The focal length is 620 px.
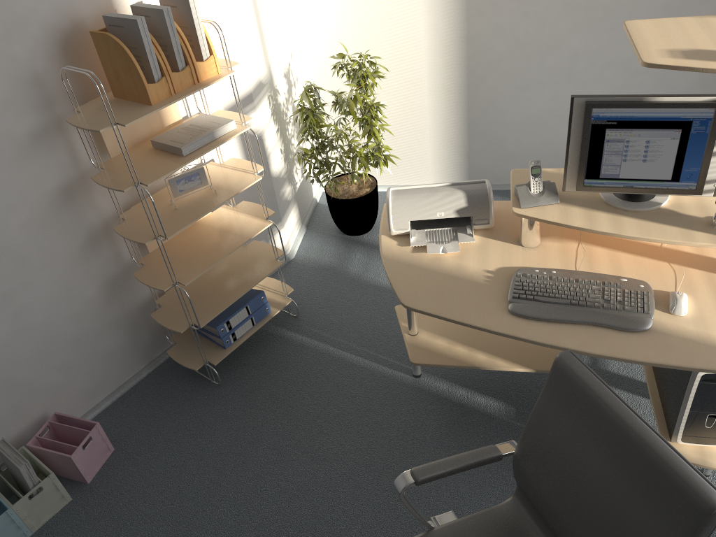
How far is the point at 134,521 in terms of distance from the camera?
2.51 meters

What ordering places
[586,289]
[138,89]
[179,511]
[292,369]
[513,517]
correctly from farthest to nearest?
[292,369] > [179,511] > [138,89] > [586,289] > [513,517]

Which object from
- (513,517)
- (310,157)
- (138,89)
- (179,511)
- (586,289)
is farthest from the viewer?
(310,157)

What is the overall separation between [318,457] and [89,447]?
38.9 inches

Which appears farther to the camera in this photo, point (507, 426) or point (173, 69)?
point (507, 426)

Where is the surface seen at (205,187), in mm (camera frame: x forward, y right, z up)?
(2830, -697, 369)

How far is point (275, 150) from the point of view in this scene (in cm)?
355

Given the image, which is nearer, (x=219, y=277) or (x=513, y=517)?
(x=513, y=517)

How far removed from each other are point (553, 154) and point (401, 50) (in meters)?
1.17

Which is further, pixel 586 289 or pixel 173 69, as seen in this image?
pixel 173 69

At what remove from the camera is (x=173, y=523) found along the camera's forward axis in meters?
2.49

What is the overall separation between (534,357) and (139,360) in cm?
193

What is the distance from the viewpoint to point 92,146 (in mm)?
2597

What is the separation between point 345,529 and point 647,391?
143cm

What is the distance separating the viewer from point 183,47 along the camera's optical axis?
2.39m

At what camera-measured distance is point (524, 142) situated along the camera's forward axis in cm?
395

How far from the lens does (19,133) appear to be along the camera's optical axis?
2.35 m

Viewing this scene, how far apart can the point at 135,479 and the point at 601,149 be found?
2308 millimetres

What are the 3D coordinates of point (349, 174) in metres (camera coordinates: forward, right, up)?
(3.96, -0.06, 0.60)

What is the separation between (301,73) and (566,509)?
314cm

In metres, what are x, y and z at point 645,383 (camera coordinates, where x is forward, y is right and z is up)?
(2.75, 1.28, -0.51)

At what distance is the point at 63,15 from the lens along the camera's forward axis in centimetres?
235

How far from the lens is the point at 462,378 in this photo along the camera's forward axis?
290 cm
